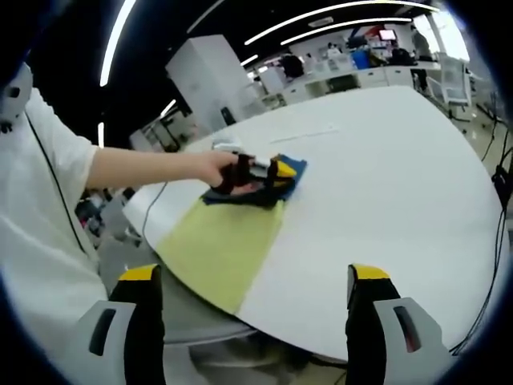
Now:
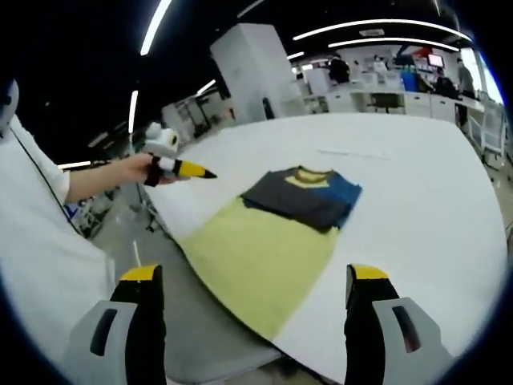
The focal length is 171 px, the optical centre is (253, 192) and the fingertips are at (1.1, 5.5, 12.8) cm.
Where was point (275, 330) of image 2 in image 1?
[238, 305]
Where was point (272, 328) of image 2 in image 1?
[235, 303]
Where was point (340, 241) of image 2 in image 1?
[288, 218]
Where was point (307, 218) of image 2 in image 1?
[257, 201]
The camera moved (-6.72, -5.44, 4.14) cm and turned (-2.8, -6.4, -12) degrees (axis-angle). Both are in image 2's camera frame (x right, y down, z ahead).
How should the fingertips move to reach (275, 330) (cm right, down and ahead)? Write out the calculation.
In image 1: (238, 305)
Lens distortion: too large to triangulate
Depth by eye ≈ 19.4 cm
Right of the camera ≈ 3.4 cm
Down from the camera ≈ 20.9 cm
Offset = (right, down, depth) - fingertips = (3.4, 20.9, 19.4) - (1.1, 5.5, 12.8) = (2.3, 15.4, 6.6) cm
Between the fingers? no
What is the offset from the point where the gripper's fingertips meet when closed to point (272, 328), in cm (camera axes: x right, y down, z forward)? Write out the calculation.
In image 1: (235, 303)
Lens distortion: too large to triangulate
Depth by eye ≈ 19.9 cm
Right of the camera ≈ 2.9 cm
Down from the camera ≈ 20.8 cm
Offset = (right, down, depth) - fingertips = (2.9, 20.8, 19.9) - (1.1, 5.5, 12.8) = (1.8, 15.3, 7.1) cm
Between the fingers? no
